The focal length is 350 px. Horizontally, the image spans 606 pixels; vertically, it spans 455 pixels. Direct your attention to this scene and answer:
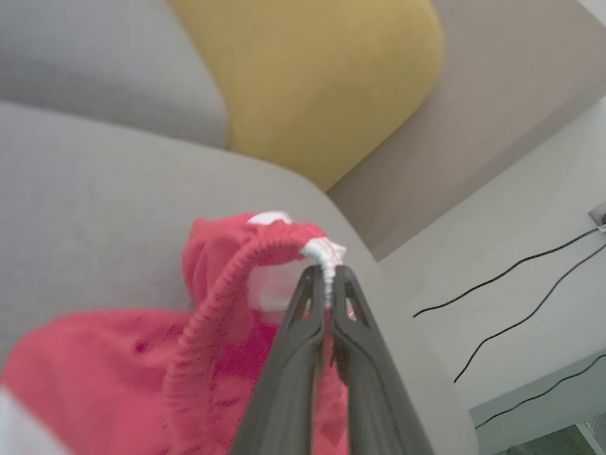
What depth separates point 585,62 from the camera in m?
0.610

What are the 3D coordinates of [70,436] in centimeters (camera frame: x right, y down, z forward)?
(-9.9, 8.9, 14.5)

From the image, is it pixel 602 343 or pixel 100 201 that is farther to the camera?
pixel 602 343

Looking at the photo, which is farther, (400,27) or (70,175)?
(400,27)

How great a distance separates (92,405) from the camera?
15.5 centimetres

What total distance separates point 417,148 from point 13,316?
2.445 ft

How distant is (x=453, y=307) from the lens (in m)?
0.939

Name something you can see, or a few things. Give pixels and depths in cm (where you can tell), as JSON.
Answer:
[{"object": "yellow cushion", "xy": [310, 55], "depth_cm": 55.7}, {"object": "black cable", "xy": [523, 260]}]

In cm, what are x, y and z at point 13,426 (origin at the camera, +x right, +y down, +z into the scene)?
(-11.5, 7.9, 13.5)

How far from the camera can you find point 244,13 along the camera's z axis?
0.591 metres

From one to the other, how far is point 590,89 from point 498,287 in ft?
1.609

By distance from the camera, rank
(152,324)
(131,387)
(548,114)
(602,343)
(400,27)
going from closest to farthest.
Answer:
(131,387) < (152,324) < (400,27) < (548,114) < (602,343)

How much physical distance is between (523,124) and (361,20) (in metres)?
0.384

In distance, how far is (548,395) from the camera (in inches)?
29.61

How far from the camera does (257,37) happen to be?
1.917 feet

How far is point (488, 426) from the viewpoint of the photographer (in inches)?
31.75

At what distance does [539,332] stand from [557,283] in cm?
13.3

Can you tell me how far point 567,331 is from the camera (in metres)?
0.793
